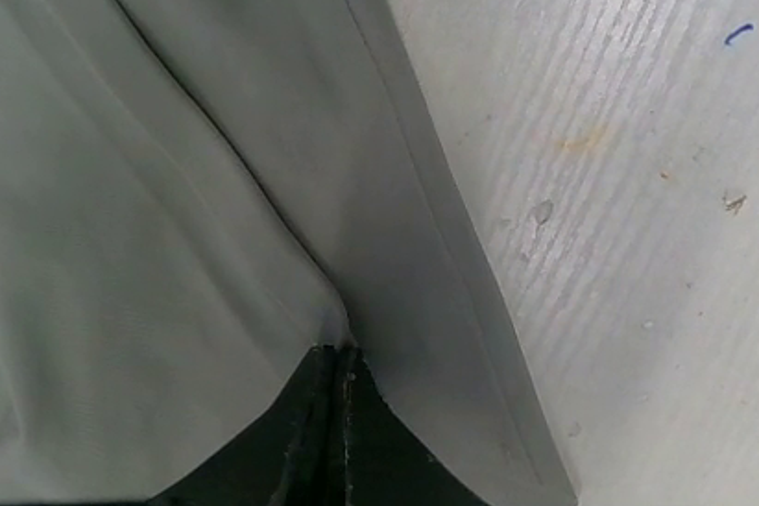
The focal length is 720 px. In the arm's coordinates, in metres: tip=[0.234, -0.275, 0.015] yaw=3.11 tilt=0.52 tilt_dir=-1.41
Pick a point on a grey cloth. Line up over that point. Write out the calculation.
Grey cloth: pixel (130, 305)
Going straight down, the gripper lands at: (343, 350)
Gap right in the picture: about -0.045 m
Gap up in the picture: about 0.010 m
Picture right, in the arm's axes = (cos(yaw), sin(yaw)) = (cos(3.11), sin(3.11)) = (-1.000, 0.032)
Picture up, in the arm's axes = (-sin(yaw), cos(yaw)) = (-0.032, -1.000)
Move = gap right * picture right + gap up * picture up = -0.045 * (-1.000, 0.032) + 0.010 * (-0.032, -1.000) = (0.045, -0.011) m
New position = tip + move = (0.234, -0.275) + (0.045, -0.011) = (0.279, -0.286) m
Distance to move = sqrt(0.045^2 + (-0.011)^2) = 0.046 m
Already lined up (within 0.02 m)? 0.046 >= 0.02, so no
